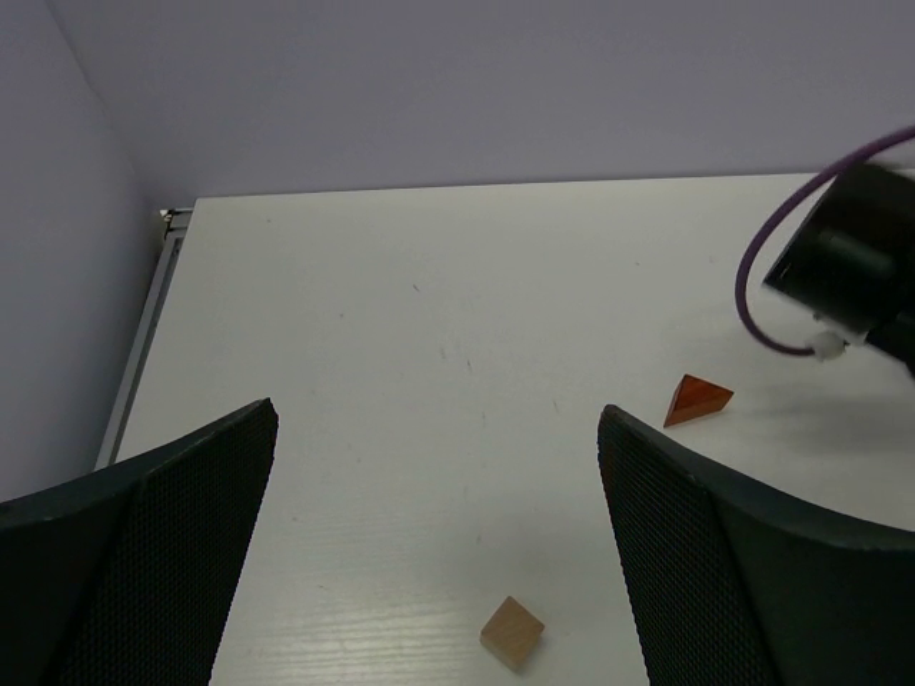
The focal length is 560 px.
Input: Let me know the depth of the tan cube at column 511, row 632. In metres, please.
Output: Roughly 0.356 m
Input: Does the tan cube at column 511, row 632 fit in 0.05 m of space side to side? Return a boolean.
Output: True
Input: What's the as-the-crow-flies distance from the tan cube at column 511, row 632 to the metal rail at column 145, row 336? In metres, please.
Output: Roughly 0.439 m
Input: What's the z-distance of the metal rail at column 145, row 336 from the camera? In metres, please.
Output: Roughly 0.551 m
